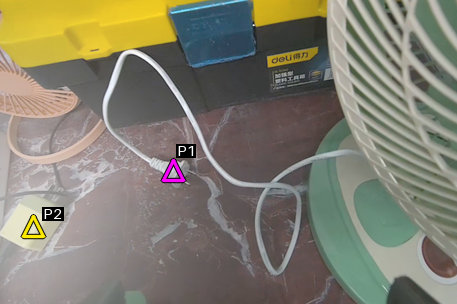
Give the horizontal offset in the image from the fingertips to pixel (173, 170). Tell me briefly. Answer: About 9.3 centimetres to the left, I think.
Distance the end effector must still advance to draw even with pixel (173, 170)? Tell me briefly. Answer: 19.5 centimetres forward.
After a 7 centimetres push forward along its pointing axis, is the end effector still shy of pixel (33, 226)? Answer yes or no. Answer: yes
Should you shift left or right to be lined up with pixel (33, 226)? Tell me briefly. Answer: My answer: left.
